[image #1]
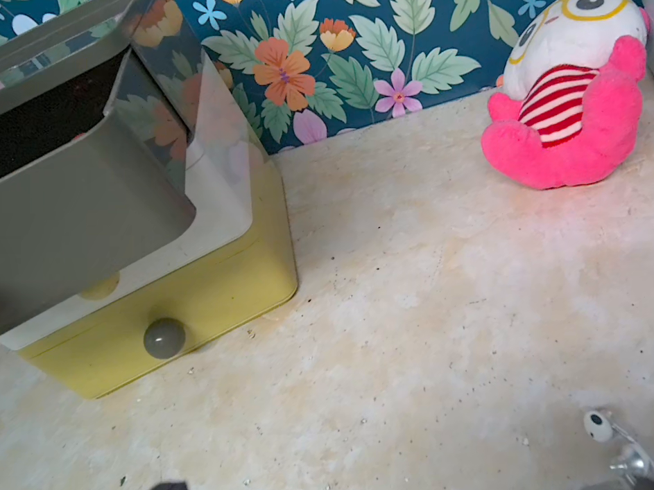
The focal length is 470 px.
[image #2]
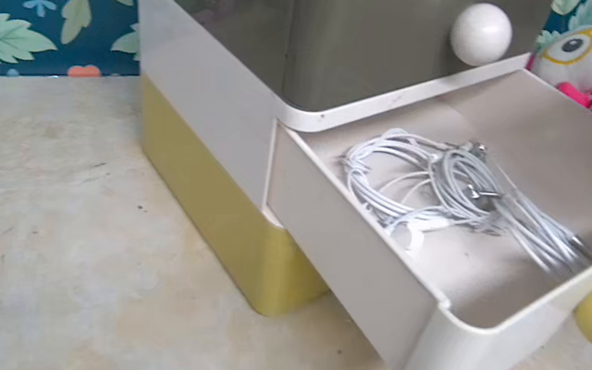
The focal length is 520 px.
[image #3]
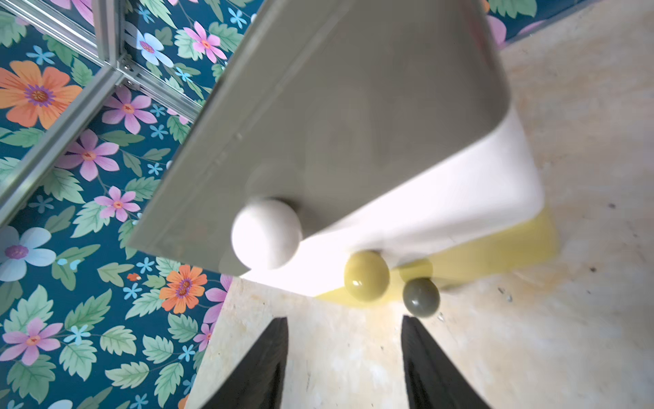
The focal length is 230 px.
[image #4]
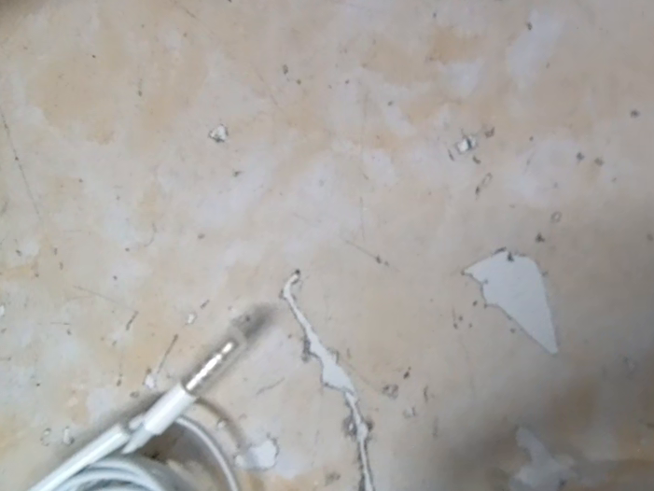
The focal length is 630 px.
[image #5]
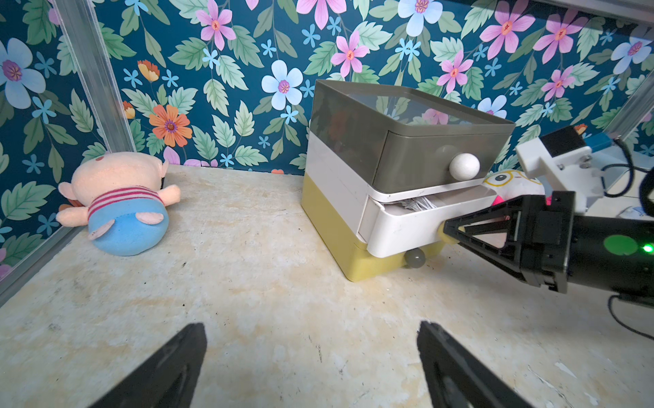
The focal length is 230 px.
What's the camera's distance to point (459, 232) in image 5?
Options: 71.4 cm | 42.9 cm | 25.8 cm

25.8 cm

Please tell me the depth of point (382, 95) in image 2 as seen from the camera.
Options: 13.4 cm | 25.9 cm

25.9 cm

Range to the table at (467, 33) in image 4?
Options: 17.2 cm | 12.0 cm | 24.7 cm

12.0 cm

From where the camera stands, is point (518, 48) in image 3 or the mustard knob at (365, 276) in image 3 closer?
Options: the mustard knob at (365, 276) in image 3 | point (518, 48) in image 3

the mustard knob at (365, 276) in image 3

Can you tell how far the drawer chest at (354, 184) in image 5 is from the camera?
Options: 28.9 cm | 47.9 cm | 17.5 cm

28.9 cm

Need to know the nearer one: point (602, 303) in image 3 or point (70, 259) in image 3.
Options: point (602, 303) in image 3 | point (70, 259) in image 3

point (602, 303) in image 3

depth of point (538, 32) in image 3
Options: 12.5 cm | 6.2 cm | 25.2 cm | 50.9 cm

25.2 cm

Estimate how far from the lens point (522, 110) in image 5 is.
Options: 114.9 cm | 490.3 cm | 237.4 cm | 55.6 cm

55.6 cm

